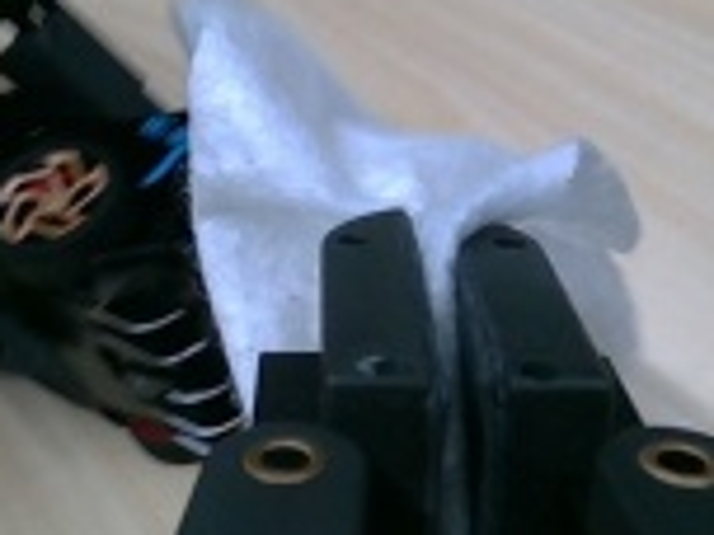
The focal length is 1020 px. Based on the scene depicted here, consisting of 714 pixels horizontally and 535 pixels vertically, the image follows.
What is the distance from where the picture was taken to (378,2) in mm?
270

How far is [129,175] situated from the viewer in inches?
6.30

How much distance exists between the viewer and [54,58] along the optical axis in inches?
6.68

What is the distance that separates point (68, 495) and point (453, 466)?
0.393ft

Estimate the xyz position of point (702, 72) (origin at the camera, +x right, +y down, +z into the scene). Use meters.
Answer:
(0.078, -0.045, 0.233)

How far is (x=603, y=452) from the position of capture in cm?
7.0

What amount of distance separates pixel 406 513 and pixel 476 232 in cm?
3.8

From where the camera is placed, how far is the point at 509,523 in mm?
76

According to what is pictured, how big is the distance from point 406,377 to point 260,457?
12 mm

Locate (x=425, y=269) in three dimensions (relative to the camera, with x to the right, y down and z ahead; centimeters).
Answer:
(0.6, 0.0, 9.5)

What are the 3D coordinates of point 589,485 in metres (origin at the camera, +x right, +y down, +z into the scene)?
(0.017, 0.016, 0.075)

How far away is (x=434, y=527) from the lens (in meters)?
0.080

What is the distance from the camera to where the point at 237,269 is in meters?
0.123

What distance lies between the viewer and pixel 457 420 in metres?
0.089

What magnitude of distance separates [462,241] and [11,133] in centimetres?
9.4

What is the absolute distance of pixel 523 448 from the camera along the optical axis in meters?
0.074
